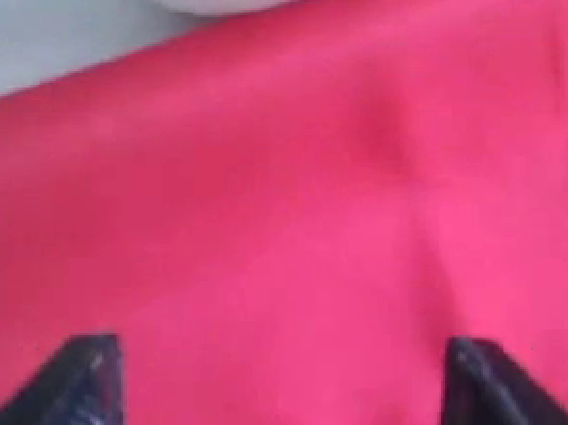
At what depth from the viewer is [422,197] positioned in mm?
296

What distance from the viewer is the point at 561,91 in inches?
11.76

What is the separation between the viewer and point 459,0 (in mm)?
299

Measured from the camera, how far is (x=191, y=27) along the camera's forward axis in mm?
297

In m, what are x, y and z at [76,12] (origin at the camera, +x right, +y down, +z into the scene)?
(-0.065, -0.063, 0.295)

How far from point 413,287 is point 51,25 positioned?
0.458 feet

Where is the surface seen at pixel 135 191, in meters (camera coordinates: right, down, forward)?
(-0.046, -0.007, 0.293)

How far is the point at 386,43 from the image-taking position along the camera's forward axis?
29.7 cm

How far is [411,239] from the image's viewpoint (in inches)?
11.62

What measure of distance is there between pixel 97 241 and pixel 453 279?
0.363ft

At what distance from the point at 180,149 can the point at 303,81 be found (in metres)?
0.04

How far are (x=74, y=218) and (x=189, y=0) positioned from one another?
0.08 metres

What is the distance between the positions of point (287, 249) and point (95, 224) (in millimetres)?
60

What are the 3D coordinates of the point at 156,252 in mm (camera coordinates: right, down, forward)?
(-39, 12, 292)

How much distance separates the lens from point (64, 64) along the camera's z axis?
0.29 meters

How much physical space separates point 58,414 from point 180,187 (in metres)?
0.20

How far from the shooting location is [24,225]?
0.29 meters

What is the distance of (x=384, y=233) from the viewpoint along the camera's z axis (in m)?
0.29
